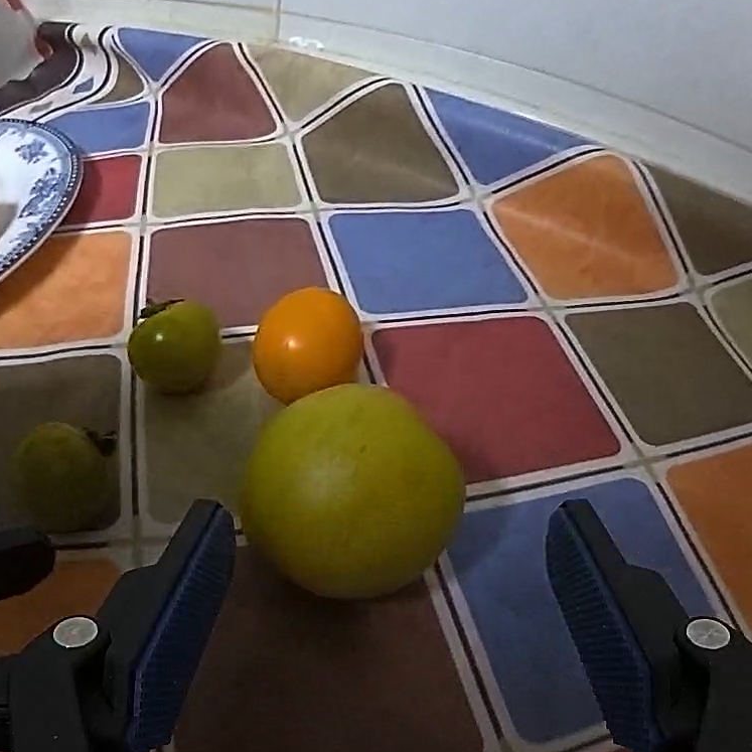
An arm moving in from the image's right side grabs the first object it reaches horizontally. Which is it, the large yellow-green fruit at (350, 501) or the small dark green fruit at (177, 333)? the large yellow-green fruit
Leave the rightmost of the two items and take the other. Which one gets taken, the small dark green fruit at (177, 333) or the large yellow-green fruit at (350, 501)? the small dark green fruit
